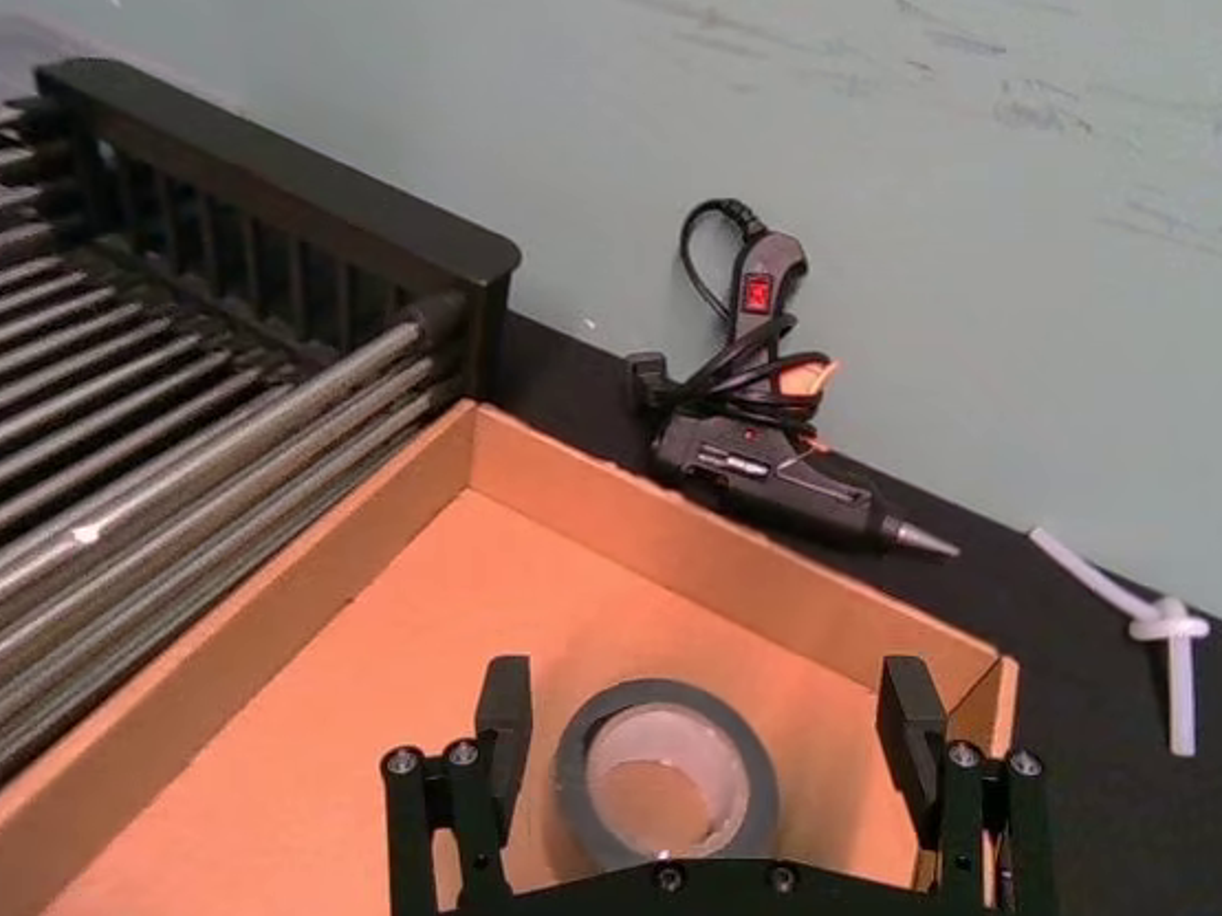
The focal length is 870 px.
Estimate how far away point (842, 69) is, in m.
0.308
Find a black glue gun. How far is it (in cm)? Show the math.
Location: (738, 443)
Edges: (652, 469), (826, 380)
Size in the image = sqrt((826 - 652)^2 + (469 - 380)^2) = 195 px
Actual size ≈ 7.7 cm
Depth = focal length * actual size / size in the image = 870 * 7.7 / 195 = 34.4 cm
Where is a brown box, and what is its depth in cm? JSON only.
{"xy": [210, 804], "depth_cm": 22.1}
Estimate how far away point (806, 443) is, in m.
0.340
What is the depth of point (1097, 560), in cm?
36.7
